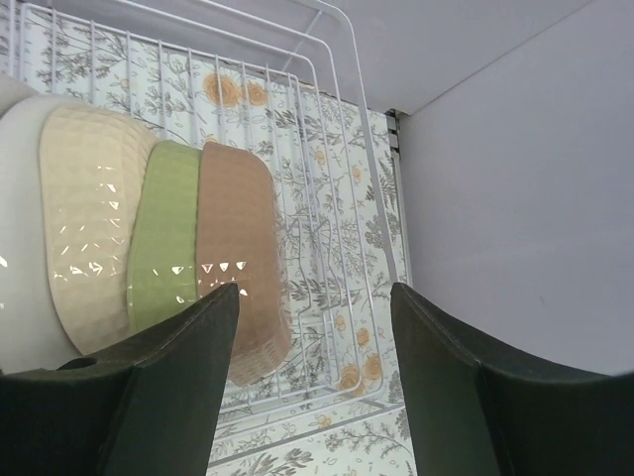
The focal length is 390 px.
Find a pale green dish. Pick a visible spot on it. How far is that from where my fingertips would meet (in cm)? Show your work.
Where the fingertips would meet: at (313, 292), depth ~ 14.9 cm
Pale green dish: at (163, 238), depth ~ 18.2 cm
Ahead = object depth - fingertip depth = 18.2 - 14.9 = 3.3 cm
Right of the fingertips ~ -7.1 cm
Down from the fingertips ~ -2.1 cm
Total distance = sqrt(ahead**2 + right**2 + down**2) = sqrt(3.3**2 + (-7.1)**2 + (-2.1)**2) = 8.1 cm
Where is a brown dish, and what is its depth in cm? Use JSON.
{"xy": [238, 268], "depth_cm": 19.0}
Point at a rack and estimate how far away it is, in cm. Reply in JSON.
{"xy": [332, 188], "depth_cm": 47.7}
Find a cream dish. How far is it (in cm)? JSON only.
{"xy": [89, 228], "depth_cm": 17.2}
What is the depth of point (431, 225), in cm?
55.5
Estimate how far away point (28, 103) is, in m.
0.183
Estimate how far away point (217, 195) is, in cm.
20.2
